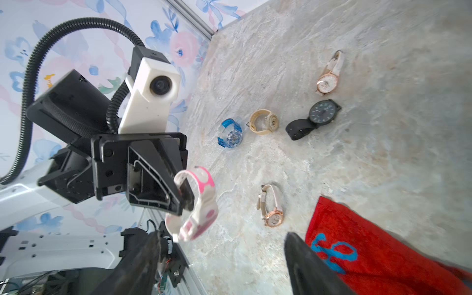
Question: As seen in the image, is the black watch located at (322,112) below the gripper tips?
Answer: no

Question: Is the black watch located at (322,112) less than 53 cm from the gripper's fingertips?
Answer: yes

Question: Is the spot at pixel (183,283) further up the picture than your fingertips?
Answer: no

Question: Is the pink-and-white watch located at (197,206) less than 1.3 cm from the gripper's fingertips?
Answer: no

